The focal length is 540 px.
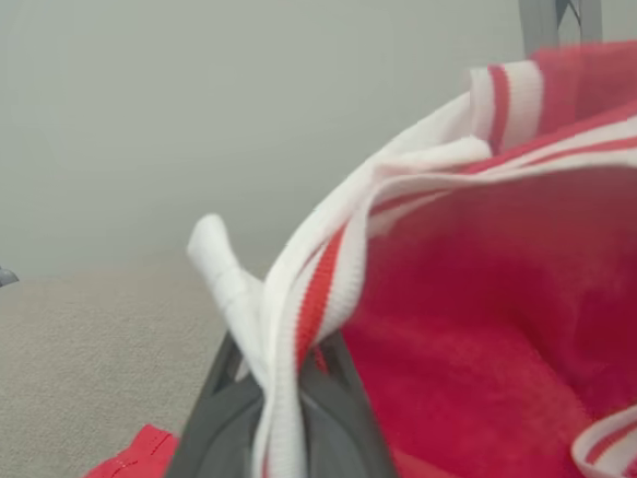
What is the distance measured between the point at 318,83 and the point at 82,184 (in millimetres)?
433

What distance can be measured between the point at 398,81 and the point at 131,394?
0.459 metres

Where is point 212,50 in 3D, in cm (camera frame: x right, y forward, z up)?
(-13.5, 67.7, 23.5)

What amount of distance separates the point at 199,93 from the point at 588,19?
1.481 feet

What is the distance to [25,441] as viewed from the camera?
342 millimetres

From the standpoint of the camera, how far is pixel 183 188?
2.608 ft

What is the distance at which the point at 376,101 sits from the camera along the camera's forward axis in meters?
0.656

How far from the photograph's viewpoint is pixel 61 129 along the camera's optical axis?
0.801 m

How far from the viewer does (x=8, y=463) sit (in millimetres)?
329

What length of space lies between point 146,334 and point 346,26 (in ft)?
1.351

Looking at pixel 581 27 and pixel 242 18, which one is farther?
pixel 242 18

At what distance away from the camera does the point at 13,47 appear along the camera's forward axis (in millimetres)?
751

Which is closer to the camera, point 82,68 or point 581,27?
point 581,27

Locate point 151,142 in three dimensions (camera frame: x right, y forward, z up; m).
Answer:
(-0.244, 0.770, 0.139)

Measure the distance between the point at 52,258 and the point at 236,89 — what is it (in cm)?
51.9

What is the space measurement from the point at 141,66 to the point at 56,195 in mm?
304

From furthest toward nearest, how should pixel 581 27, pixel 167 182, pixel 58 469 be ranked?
pixel 167 182 → pixel 581 27 → pixel 58 469

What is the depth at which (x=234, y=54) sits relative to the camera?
672 millimetres

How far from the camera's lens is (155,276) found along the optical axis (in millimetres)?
517

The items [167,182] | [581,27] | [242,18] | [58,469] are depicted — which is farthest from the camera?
[167,182]

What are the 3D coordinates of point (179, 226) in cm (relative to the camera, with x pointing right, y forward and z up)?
(-21.8, 82.5, 1.8)

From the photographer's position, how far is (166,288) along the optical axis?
18.89 inches
